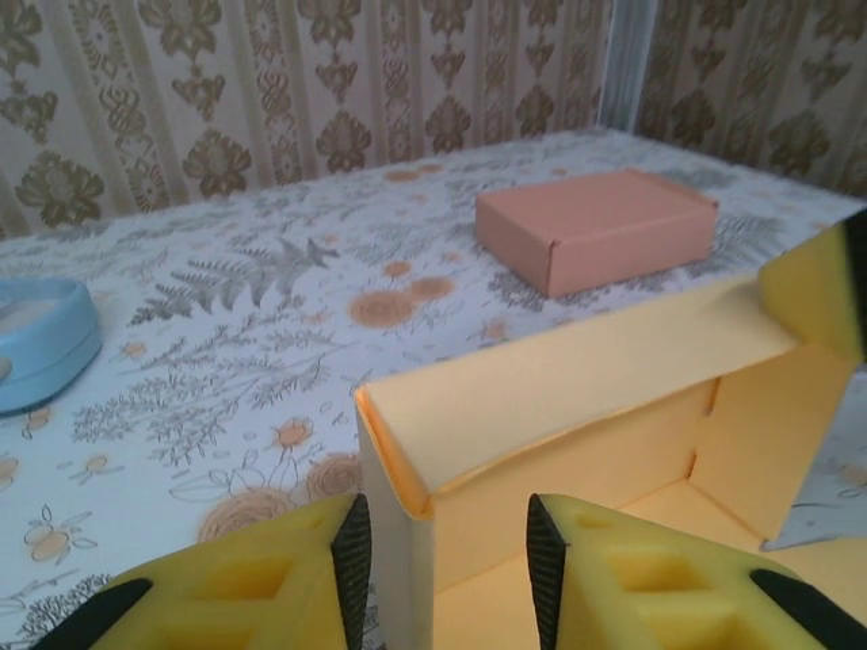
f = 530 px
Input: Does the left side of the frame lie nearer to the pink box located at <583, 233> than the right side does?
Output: no
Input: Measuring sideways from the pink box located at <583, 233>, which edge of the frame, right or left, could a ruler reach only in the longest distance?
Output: left
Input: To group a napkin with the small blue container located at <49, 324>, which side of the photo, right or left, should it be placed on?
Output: left
